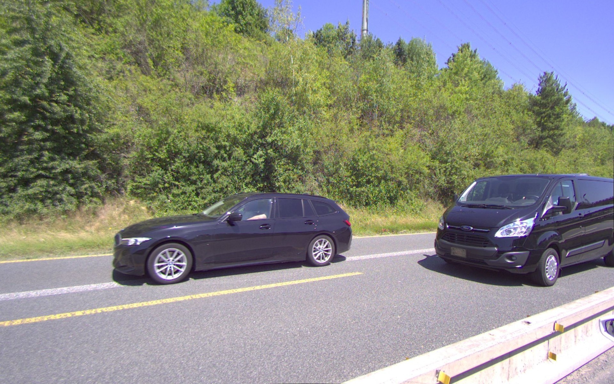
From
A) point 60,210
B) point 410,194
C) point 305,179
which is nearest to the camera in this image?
point 60,210

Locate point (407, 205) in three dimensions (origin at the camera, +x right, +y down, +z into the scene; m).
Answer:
(5.24, 0.59, 16.80)

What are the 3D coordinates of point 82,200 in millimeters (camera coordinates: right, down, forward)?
(-7259, 195, 10079)

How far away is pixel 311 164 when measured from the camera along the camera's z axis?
16.5 meters

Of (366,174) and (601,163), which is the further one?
(601,163)

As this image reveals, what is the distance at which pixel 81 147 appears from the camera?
10053mm

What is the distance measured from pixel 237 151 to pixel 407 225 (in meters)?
7.55

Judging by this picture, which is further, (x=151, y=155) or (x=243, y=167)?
(x=243, y=167)

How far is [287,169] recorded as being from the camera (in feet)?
44.9

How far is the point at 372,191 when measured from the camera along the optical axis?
633 inches

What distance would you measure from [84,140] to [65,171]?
1075 mm

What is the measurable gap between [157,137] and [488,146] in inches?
826

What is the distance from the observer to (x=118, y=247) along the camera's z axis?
7650mm

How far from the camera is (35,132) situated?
29.6ft

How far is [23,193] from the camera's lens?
362 inches

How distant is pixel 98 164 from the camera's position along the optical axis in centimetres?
1085

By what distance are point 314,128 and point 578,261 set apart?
11294 millimetres

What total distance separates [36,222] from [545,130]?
4243 cm

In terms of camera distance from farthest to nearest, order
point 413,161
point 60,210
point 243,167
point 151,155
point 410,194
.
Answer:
point 413,161 → point 410,194 → point 243,167 → point 151,155 → point 60,210

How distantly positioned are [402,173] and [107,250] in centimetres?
1386

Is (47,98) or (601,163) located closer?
(47,98)

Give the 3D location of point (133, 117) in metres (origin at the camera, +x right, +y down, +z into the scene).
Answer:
(-6.97, -2.91, 12.44)

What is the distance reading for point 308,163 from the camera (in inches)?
600
